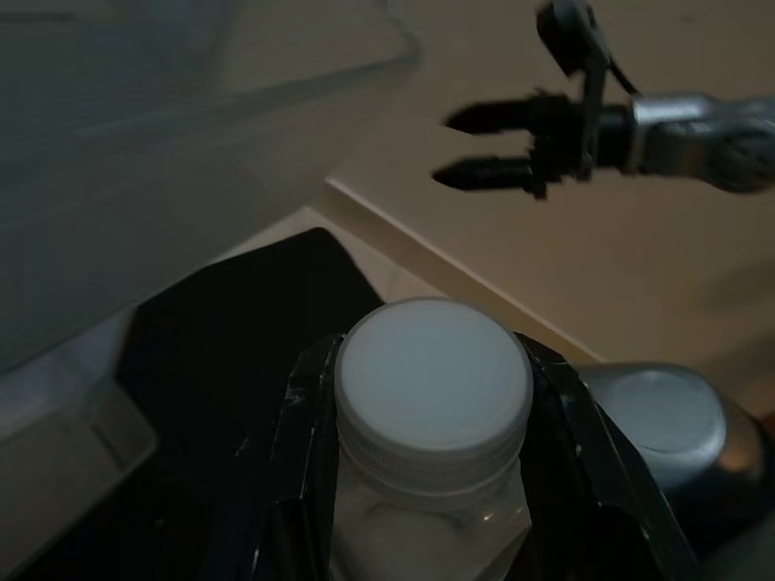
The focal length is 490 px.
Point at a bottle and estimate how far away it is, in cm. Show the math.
Pixel: (434, 380)
Edges: (340, 438), (521, 442)
Apparent span = √((521 − 340)² + (442 − 438)²) = 181 px
Physical span ≈ 3.1 cm
Distance from the camera = focal length × physical span / apparent span = 490 × 3.1 / 181 = 8.4 cm
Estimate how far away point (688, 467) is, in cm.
27.2
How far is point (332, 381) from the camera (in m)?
0.084
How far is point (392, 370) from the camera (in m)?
0.084
